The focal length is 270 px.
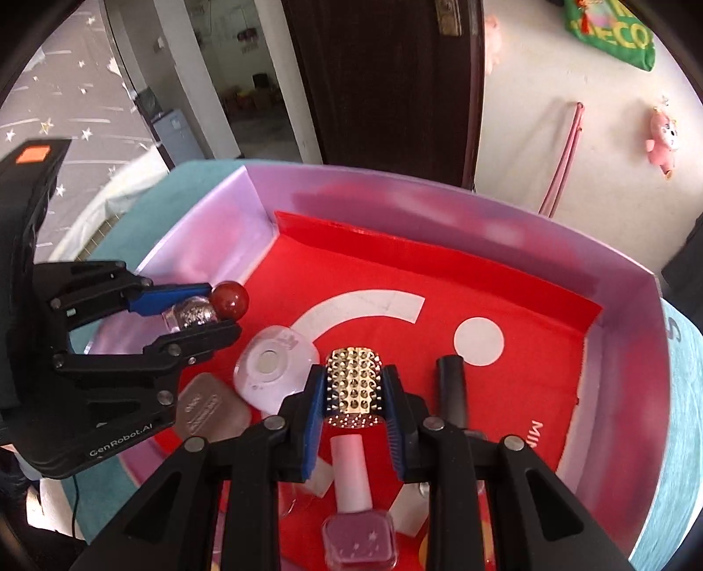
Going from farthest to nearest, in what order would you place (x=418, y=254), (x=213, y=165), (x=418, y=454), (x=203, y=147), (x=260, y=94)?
(x=260, y=94), (x=203, y=147), (x=213, y=165), (x=418, y=254), (x=418, y=454)

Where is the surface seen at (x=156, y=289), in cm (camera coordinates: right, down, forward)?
(-11.3, -0.9, 12.5)

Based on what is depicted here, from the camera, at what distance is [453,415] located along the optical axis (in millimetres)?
116

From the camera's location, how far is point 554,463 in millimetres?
98

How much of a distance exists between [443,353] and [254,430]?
0.375 ft

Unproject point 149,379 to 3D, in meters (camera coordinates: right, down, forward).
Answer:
(-0.087, 0.032, 0.088)

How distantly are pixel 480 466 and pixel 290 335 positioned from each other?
0.382 ft

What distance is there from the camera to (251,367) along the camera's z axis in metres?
0.138

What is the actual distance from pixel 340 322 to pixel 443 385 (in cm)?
7.6

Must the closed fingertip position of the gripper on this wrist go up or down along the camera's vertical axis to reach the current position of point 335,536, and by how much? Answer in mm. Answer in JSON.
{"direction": "down", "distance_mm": 70}

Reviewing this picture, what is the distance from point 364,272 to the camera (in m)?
0.187

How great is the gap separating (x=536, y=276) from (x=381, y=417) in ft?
0.400

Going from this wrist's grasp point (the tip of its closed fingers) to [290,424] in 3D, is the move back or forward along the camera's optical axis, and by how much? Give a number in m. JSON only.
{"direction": "back", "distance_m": 0.053}

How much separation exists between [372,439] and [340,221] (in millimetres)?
144

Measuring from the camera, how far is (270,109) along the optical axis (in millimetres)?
2975

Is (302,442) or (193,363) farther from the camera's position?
(193,363)

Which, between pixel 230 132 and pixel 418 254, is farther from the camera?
pixel 230 132

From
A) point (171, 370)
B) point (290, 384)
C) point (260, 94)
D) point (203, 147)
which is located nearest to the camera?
point (171, 370)

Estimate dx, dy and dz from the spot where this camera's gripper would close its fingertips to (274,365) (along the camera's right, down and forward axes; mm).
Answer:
(-42, -4, 8)

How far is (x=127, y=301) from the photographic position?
0.372 feet

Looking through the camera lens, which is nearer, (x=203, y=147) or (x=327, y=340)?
(x=327, y=340)

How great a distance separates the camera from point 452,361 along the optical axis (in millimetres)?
132

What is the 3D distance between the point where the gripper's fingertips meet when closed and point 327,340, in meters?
0.043

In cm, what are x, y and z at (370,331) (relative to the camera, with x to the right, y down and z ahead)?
(1.1, 1.6, 16.5)

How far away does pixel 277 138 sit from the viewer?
2.226m

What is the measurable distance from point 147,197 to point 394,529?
601mm

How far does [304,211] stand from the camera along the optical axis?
0.649ft
